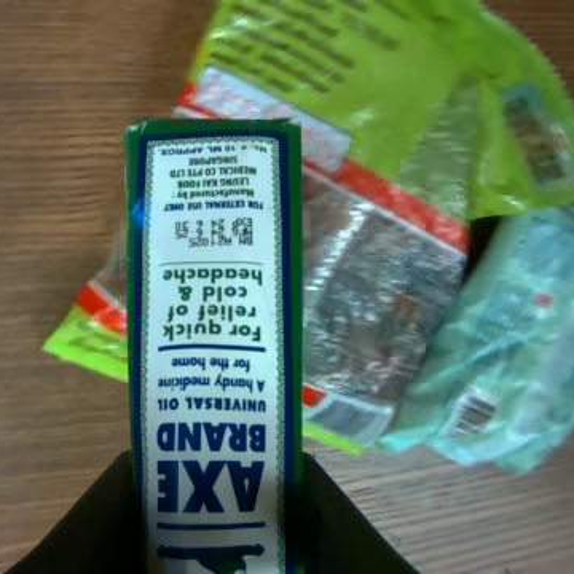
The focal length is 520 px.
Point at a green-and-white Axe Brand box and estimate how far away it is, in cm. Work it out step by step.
Position in the image: (212, 303)
Endpoints: (129, 346), (294, 346)
Size in pixels = 294 - 129 = 165 px
Actual size ~ 2.4 cm
Depth = focal length * actual size / size in pixels = 520 * 2.4 / 165 = 7.6 cm
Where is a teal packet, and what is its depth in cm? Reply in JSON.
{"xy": [541, 345], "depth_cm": 20.5}
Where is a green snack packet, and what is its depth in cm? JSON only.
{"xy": [381, 208], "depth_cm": 17.2}
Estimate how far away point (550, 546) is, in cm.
28.7
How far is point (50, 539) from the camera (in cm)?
6.2
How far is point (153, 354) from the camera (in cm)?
7.6
